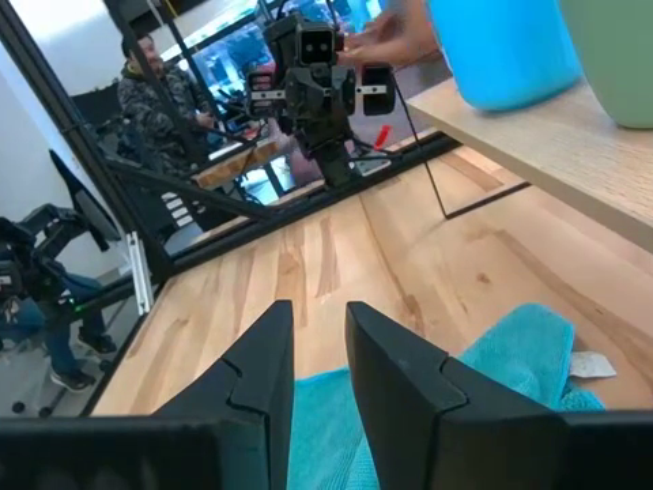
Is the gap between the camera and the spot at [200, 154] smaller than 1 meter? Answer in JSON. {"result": false}
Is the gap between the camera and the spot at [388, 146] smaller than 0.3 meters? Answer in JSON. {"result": false}
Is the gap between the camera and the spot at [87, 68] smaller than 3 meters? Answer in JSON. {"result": false}
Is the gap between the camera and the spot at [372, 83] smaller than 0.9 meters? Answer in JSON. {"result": true}
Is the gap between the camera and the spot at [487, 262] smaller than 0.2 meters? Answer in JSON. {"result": false}
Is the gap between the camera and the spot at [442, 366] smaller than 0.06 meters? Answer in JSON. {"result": false}
